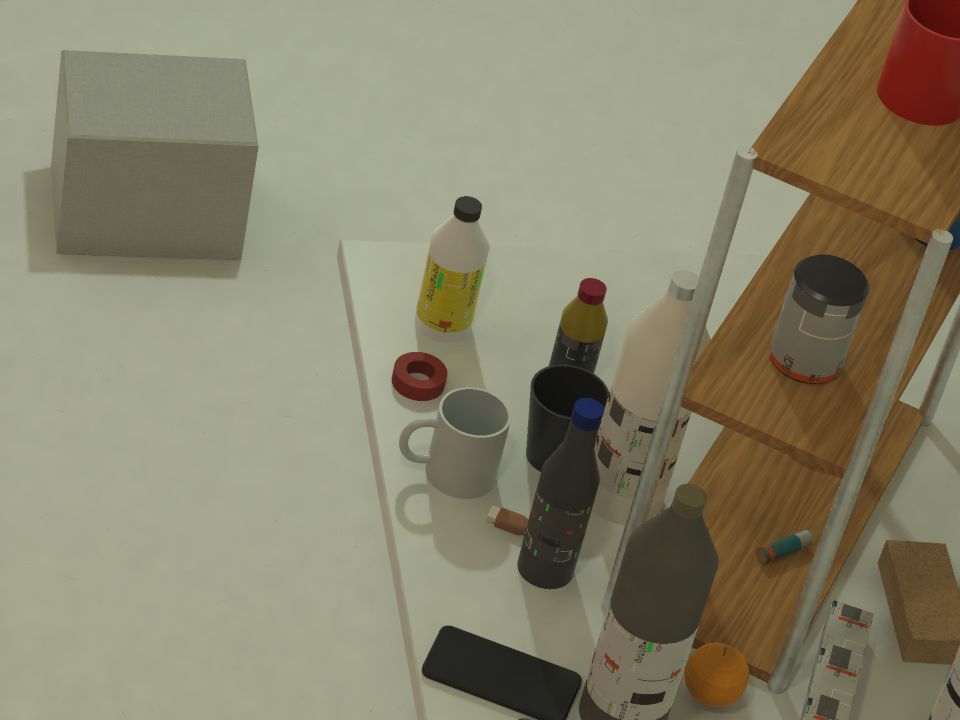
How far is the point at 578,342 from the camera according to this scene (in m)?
3.030

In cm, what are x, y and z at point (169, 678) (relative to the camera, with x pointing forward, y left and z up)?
(365.4, 41.1, -42.2)

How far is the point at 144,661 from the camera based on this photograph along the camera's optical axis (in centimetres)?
366.8

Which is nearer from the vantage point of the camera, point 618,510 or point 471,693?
point 471,693

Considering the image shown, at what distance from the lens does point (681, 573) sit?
8.407 ft

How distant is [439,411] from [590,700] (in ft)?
1.216

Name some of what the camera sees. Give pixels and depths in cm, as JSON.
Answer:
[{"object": "battery", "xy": [784, 547], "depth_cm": 292.5}, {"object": "can", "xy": [818, 319], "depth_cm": 264.0}]

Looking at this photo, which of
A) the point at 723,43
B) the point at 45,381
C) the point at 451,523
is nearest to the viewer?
the point at 451,523

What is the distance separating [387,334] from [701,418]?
14.40 inches

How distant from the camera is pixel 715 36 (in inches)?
196.97

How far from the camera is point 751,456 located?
3.048 m

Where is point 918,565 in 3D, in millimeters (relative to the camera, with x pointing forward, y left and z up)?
(2930, -465, -218)

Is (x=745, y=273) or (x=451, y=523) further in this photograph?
(x=745, y=273)

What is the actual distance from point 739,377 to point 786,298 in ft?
0.295

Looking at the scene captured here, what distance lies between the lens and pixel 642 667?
2.640 m

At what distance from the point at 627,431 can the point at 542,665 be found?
0.268 metres

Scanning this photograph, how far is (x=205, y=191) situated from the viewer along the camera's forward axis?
4201mm

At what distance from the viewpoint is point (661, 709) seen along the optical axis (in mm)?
2693
